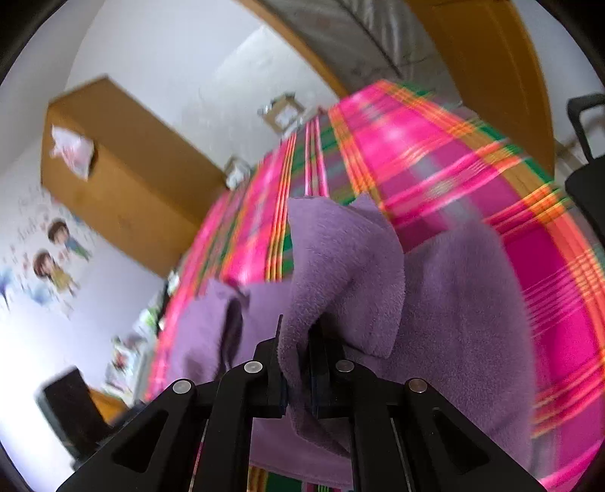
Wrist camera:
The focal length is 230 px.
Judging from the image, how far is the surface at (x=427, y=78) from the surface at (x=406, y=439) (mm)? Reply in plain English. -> The surface at (x=406, y=439) lies at a distance from the surface at (x=427, y=78) of about 1882 mm.
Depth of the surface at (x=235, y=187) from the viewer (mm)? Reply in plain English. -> In camera coordinates, the surface at (x=235, y=187) has a depth of 713 mm.
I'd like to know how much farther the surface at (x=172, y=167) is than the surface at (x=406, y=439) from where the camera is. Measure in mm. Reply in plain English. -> Taking the surface at (x=406, y=439) as the reference, the surface at (x=172, y=167) is farther away by 1133 mm.
